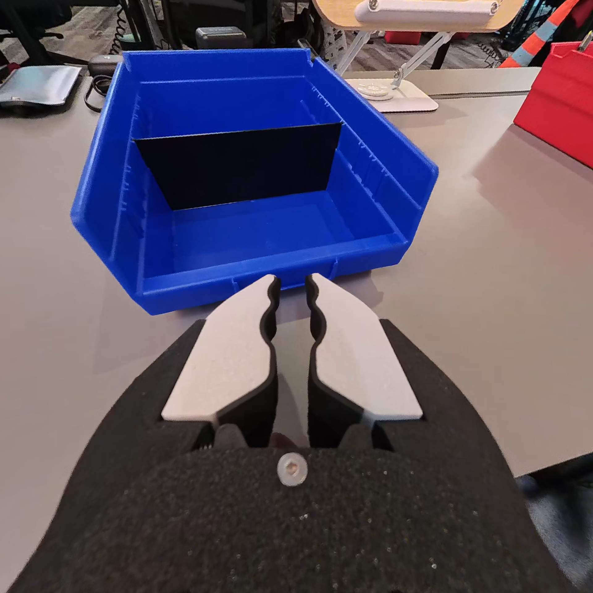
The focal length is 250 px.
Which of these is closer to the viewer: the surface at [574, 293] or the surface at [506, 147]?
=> the surface at [574, 293]
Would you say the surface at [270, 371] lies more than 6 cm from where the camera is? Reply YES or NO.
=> YES
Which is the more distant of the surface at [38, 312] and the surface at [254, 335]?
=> the surface at [38, 312]
